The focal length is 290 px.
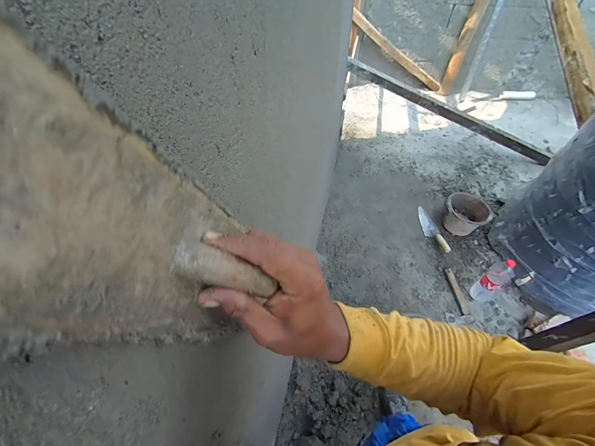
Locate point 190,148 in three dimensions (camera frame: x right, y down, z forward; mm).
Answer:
(-69, -48, 188)

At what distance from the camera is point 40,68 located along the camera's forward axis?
88 millimetres

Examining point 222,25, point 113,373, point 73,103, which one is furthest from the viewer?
point 222,25

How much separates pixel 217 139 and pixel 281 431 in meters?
1.343

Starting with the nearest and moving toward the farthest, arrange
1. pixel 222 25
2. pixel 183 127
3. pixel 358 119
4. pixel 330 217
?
pixel 183 127
pixel 222 25
pixel 330 217
pixel 358 119

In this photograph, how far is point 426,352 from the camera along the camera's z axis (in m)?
0.307

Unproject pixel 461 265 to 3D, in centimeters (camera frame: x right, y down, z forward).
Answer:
(90.6, 23.7, 160.4)

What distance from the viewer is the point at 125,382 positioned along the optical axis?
0.534 ft

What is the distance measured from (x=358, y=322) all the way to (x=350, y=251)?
1442mm

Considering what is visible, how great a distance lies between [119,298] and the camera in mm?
136

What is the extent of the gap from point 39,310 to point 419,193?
206.4cm

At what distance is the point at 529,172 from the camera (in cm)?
193.3

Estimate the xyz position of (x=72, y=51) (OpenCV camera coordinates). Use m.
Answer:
(-0.079, -0.060, 0.101)

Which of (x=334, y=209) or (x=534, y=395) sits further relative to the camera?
(x=334, y=209)

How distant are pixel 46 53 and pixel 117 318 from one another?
0.108m

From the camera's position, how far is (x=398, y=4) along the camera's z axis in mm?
2196

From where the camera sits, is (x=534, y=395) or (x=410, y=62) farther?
(x=410, y=62)

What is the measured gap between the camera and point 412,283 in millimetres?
1571

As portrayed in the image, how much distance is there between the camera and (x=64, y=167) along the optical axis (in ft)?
0.328

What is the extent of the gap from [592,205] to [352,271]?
39.82 inches

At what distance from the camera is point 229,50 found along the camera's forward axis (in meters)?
0.221

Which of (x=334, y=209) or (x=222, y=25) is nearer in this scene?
(x=222, y=25)

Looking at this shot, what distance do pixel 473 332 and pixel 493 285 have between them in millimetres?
1253
